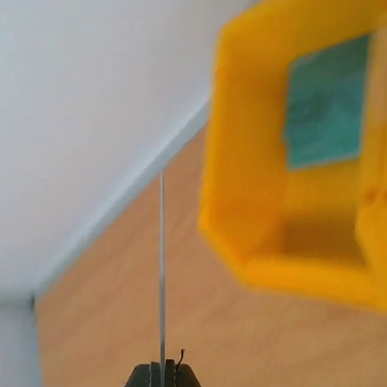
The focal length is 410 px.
From the hand's current position, the flat teal card at [327, 101] is to the right.
Looking down the gripper's axis, the fingertips are behind the flat teal card at [327, 101] by 21.4 cm.
In image space, the end effector points at the flat teal card at [327, 101] after moving up.
